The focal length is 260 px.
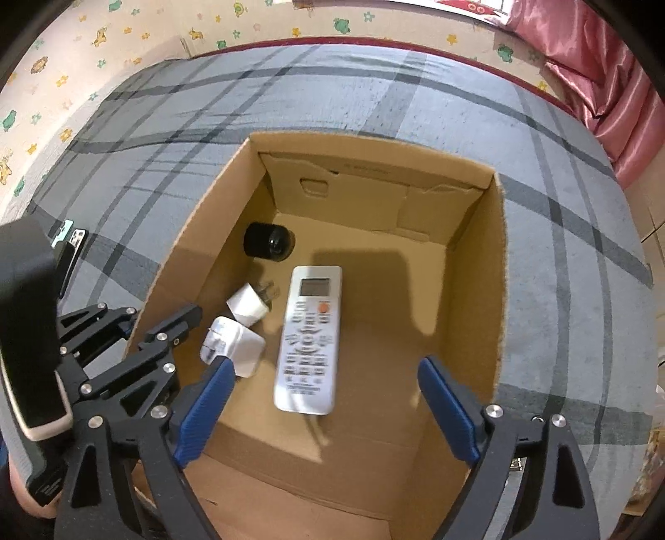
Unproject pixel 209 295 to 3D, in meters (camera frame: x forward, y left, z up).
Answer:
(0.203, 0.102, -0.006)

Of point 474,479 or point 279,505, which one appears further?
point 279,505

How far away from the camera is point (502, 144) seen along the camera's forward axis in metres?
0.324

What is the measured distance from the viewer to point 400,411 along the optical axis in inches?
7.86

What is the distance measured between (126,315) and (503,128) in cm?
62.8

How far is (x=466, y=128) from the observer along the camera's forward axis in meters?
0.341

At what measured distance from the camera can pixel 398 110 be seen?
0.363m

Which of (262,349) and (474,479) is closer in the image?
(474,479)

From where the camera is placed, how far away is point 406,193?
210 mm

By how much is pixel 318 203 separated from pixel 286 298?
10.4cm

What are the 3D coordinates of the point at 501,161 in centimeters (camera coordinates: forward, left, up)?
(30.6, -27.9, 20.5)

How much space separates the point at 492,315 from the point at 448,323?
3.87 inches

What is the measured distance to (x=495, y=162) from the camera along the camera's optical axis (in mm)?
306

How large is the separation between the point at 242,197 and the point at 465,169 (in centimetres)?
18.7

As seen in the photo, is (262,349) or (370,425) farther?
(262,349)

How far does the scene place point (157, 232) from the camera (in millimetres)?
303

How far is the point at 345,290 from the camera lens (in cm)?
24.7

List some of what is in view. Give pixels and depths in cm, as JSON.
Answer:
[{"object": "larger white charger", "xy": [235, 347], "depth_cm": 19.4}, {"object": "smaller charger", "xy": [247, 305], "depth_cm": 22.5}, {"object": "cardboard box", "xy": [499, 291], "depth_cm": 12.3}]
